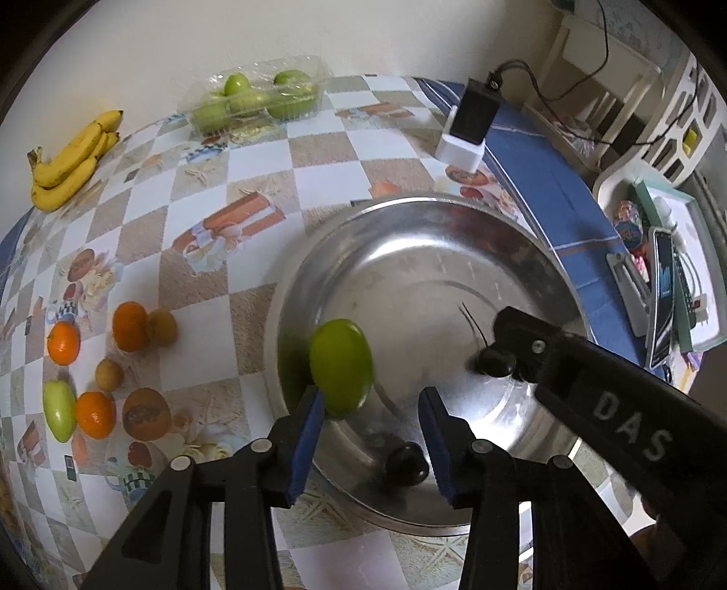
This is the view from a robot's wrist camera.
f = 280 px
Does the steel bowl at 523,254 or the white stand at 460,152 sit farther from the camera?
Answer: white stand
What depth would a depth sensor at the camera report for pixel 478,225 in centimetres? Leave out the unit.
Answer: 20.7
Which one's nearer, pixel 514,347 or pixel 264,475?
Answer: pixel 264,475
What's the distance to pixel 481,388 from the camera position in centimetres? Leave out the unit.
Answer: 18.4
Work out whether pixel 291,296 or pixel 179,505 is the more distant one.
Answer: pixel 291,296
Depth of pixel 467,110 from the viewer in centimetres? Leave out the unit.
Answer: 20.5
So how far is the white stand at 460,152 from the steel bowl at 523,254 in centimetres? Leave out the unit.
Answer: 13.4
